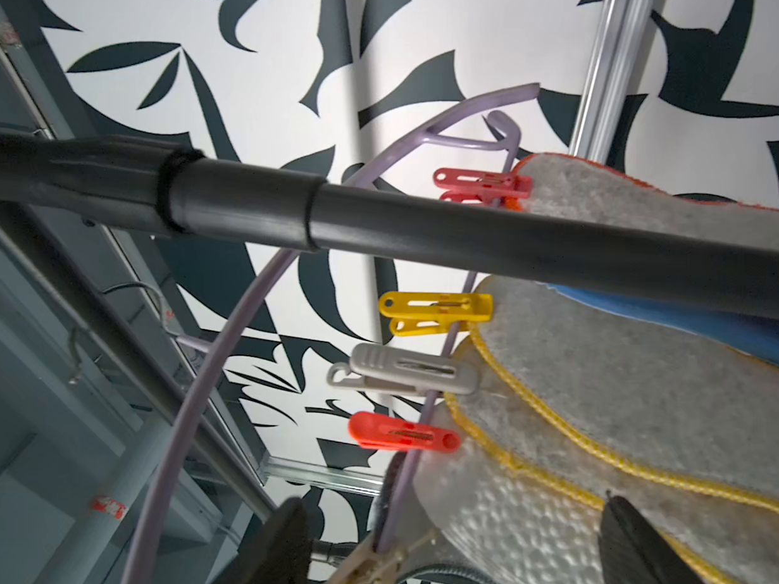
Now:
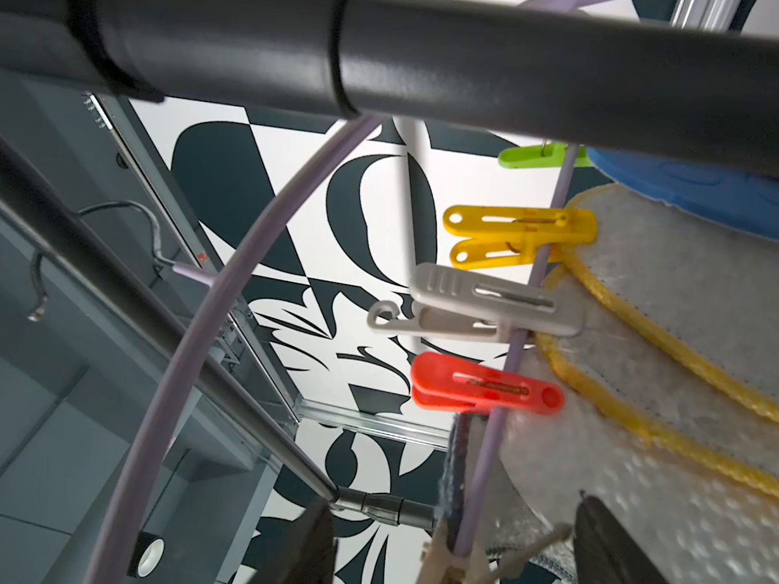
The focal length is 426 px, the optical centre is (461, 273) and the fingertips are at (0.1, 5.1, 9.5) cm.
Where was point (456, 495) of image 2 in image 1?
[381, 512]
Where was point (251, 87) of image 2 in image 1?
[257, 237]
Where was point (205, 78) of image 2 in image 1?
[231, 232]
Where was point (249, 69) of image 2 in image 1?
[257, 230]
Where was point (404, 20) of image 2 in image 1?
[347, 203]
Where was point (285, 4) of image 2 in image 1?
[279, 194]
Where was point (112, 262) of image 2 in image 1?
[128, 333]
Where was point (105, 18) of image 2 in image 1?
[175, 201]
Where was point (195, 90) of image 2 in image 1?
[223, 237]
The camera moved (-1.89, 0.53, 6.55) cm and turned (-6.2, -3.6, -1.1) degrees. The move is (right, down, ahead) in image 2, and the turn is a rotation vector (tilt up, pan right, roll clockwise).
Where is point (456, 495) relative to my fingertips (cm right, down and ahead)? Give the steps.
In image 1: (381, 512)
Lens distortion: small, but non-square pixels can throw off triangulation
Estimated depth ≈ 11.1 cm
Right of the camera ≈ -0.1 cm
Down from the camera ≈ 5.4 cm
From the fingertips = (right, down, depth) - fingertips = (-0.1, 5.4, 11.1) - (0.1, 5.1, 9.5) = (-0.2, 0.3, 1.6) cm
Between the fingers? maybe
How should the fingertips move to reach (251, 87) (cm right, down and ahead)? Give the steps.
In image 1: (257, 237)
Lens distortion: small, but non-square pixels can throw off triangulation
Estimated depth ≈ 8.6 cm
Right of the camera ≈ -4.2 cm
Down from the camera ≈ -3.5 cm
From the fingertips = (right, down, depth) - fingertips = (-4.2, -3.5, 8.6) - (0.1, 5.1, 9.5) = (-4.3, -8.6, -0.9) cm
Between the fingers? no
